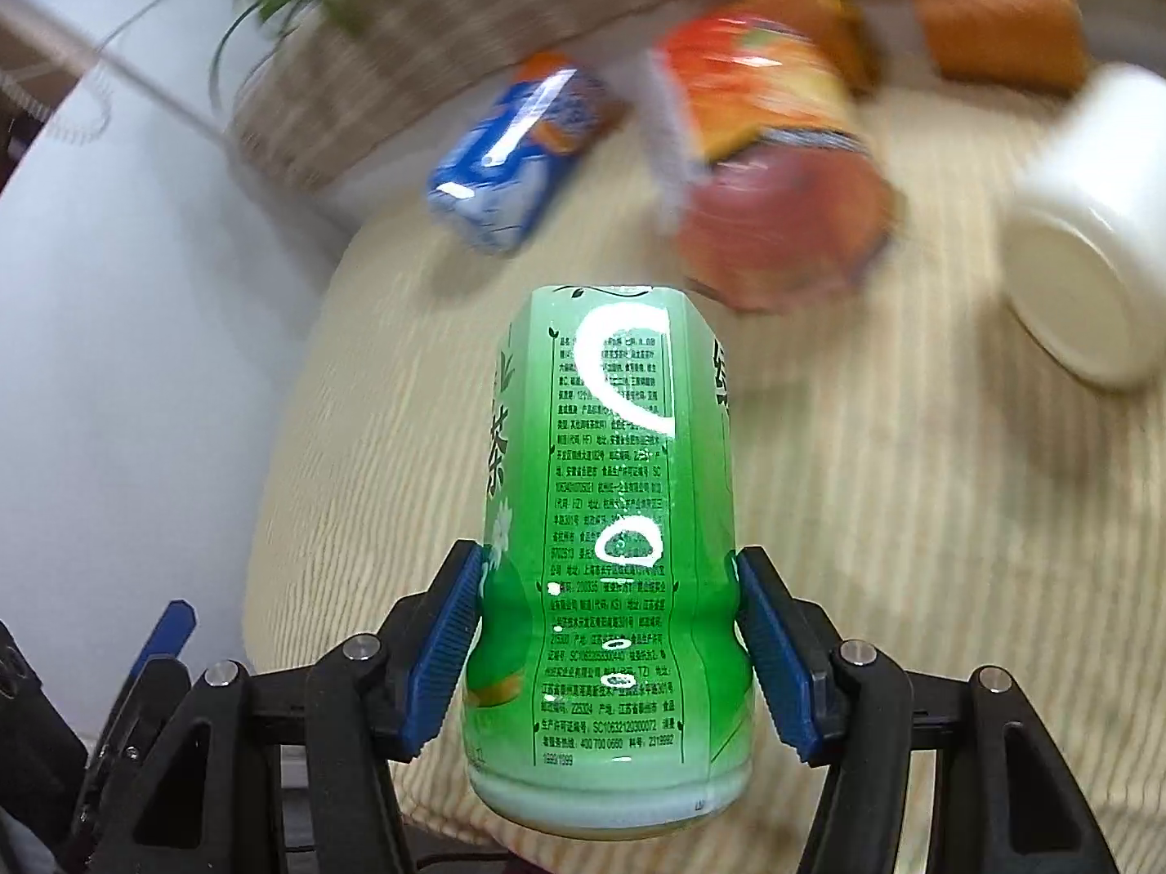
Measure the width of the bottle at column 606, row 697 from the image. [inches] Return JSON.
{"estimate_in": 2.0}
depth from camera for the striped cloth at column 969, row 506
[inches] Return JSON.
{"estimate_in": 4.8}
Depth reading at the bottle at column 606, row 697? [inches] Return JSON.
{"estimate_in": 3.0}
